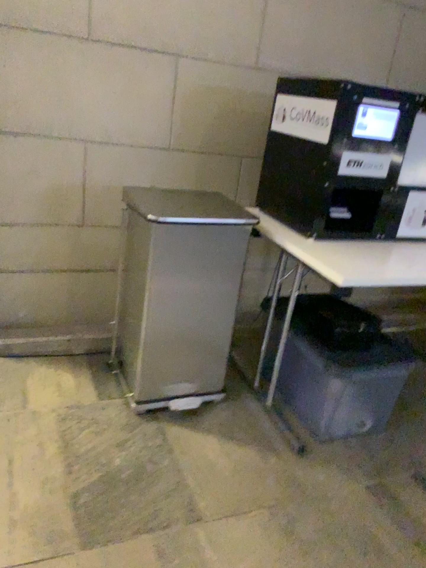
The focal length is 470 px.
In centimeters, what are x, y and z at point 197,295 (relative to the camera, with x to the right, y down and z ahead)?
(-5, 6, 162)

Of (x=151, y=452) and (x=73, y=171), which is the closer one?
(x=151, y=452)

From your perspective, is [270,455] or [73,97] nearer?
[270,455]

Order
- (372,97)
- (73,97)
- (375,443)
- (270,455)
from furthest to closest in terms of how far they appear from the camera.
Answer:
1. (73,97)
2. (375,443)
3. (270,455)
4. (372,97)

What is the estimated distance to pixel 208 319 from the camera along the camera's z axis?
1704mm

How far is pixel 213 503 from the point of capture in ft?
4.68

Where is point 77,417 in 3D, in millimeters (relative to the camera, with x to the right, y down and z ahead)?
(-484, 501, 1688)

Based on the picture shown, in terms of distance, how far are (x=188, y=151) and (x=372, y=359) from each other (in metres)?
1.24

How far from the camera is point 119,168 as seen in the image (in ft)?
6.98

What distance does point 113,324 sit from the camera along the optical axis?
2.19 m

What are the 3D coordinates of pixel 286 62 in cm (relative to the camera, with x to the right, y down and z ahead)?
(35, -102, 221)

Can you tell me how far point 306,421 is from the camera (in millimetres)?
1753

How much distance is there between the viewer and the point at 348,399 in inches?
66.9

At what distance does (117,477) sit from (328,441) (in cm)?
79

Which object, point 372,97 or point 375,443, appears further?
point 375,443

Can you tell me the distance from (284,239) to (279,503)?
848mm

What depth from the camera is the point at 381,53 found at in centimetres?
237

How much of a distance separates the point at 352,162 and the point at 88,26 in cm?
118

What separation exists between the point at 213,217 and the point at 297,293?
70 cm

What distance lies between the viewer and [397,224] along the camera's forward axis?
1.70m

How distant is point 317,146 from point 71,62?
107cm

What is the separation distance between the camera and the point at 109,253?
2.28 metres

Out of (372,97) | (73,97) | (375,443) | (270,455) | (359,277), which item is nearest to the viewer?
(359,277)
